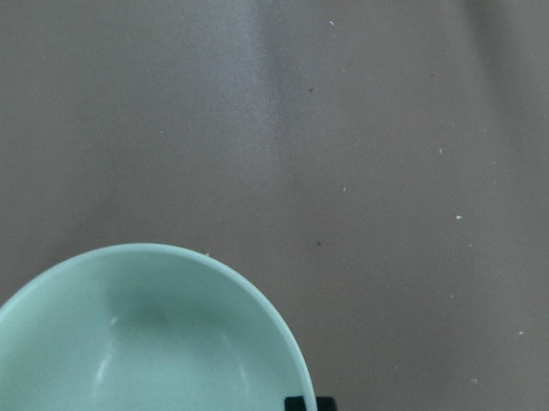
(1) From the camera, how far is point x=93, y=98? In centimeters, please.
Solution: 22.2 centimeters
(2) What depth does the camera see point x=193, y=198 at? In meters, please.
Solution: 0.211 meters
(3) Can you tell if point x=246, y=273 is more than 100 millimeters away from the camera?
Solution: yes
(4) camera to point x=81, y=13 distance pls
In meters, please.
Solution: 0.232 meters
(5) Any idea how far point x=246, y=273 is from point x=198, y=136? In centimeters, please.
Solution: 7.9 centimeters
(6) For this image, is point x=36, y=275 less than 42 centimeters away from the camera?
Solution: yes
